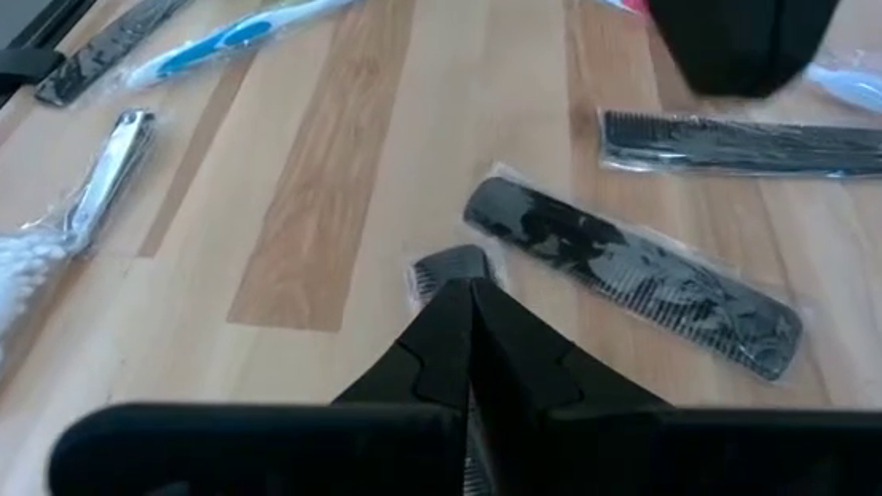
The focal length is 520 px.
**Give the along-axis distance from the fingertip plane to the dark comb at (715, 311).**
64 millimeters

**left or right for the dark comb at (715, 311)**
right

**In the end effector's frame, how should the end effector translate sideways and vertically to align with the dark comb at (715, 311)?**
right 95 millimeters; down 42 millimeters

